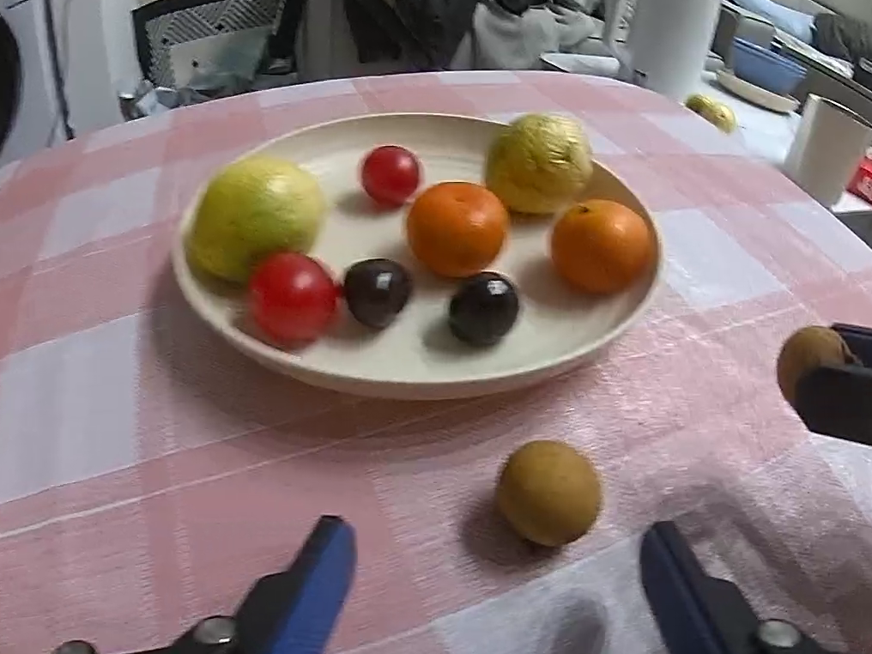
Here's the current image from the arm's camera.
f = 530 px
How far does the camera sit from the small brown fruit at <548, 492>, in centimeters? About 12.7cm.
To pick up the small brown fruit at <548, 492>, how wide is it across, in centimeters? About 2.8cm.
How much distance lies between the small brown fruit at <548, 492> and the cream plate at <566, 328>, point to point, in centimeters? About 8.5cm.
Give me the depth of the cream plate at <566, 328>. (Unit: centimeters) About 19.7cm.
